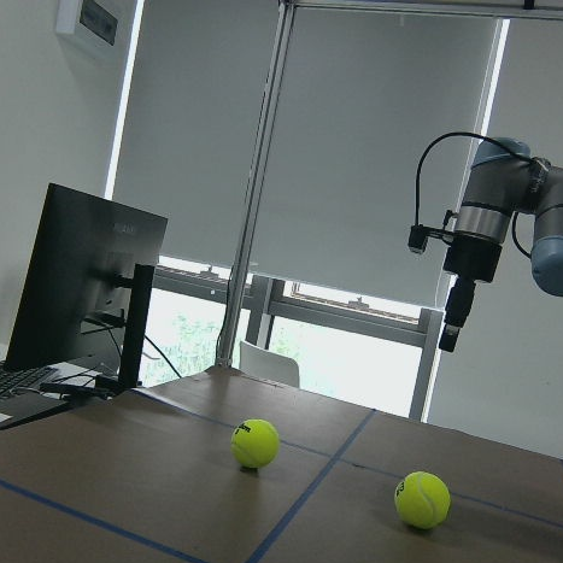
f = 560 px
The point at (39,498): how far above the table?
0.0 cm
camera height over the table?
29.8 cm
